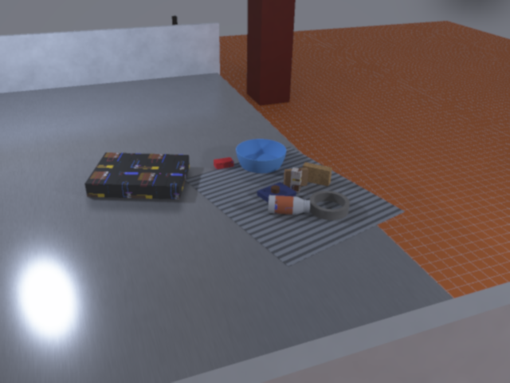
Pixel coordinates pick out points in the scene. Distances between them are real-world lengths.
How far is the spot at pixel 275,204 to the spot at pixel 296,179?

12.7 cm

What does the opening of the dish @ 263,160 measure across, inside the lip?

13.8 cm

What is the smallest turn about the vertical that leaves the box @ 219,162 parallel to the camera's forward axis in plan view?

68°

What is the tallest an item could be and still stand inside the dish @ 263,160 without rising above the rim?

4.1 cm

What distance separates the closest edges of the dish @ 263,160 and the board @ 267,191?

7.1 cm

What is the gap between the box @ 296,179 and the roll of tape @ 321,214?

5.3 cm

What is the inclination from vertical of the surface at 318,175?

0°

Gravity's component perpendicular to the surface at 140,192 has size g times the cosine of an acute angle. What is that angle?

90°

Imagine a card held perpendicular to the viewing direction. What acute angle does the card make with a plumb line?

31°

